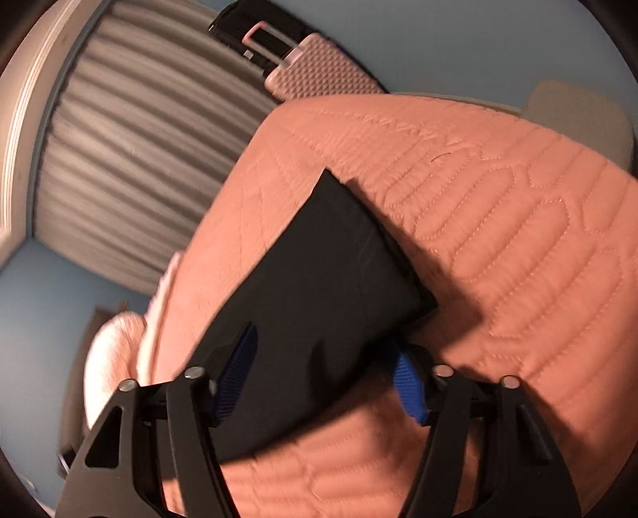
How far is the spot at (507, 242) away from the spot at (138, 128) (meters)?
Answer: ~1.856 meters
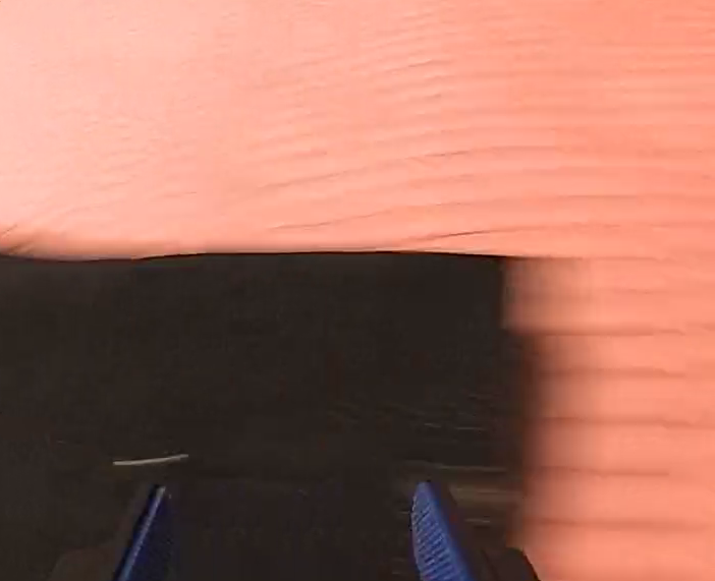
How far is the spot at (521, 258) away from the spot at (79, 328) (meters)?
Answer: ~0.178 meters
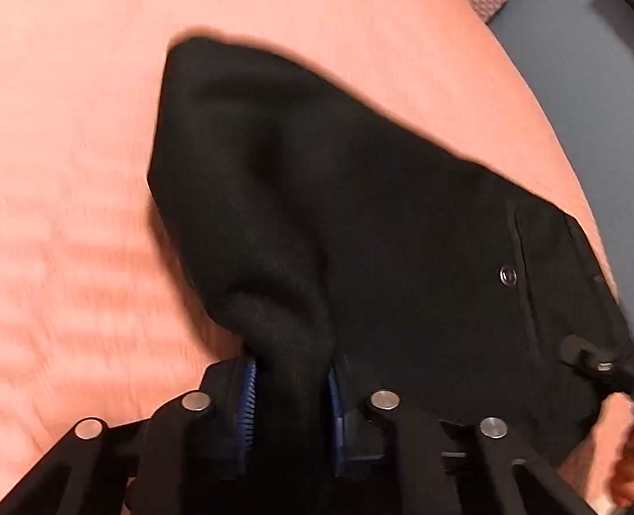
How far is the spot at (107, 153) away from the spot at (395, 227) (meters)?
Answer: ~0.159 meters
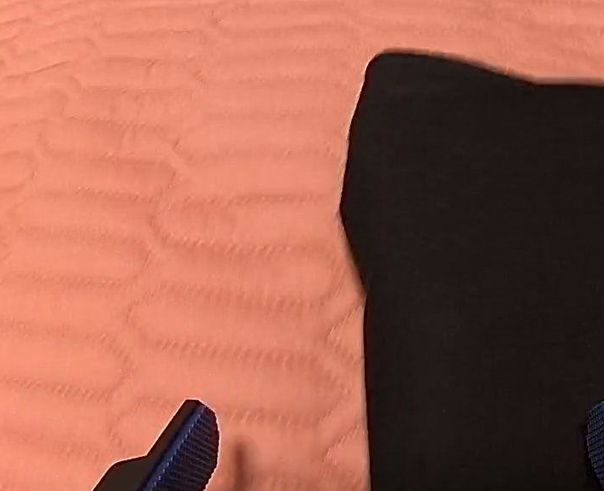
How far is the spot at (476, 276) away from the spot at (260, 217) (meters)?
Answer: ~0.074 meters
